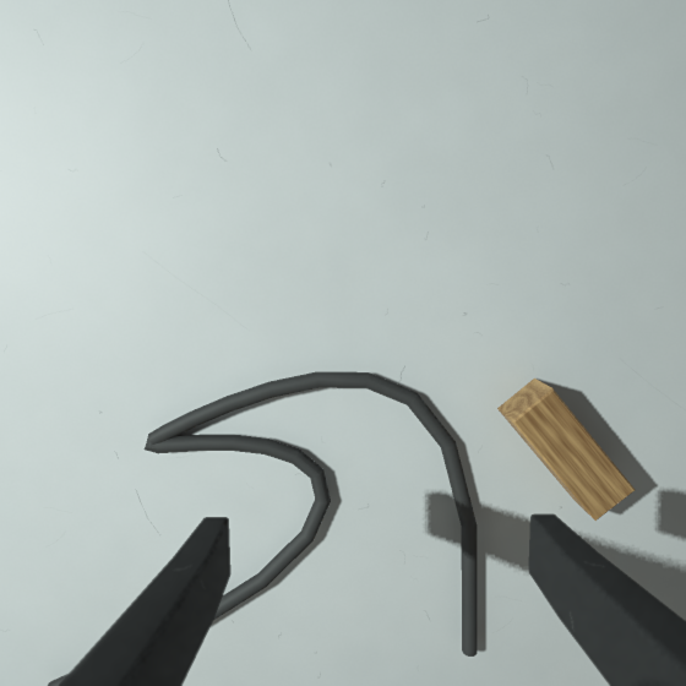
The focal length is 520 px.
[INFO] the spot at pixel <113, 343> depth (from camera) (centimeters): 19.8
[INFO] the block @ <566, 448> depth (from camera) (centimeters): 18.9
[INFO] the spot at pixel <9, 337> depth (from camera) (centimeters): 19.7
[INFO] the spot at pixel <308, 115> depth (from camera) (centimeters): 18.8
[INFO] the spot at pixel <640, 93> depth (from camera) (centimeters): 18.9
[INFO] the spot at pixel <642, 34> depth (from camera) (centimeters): 18.6
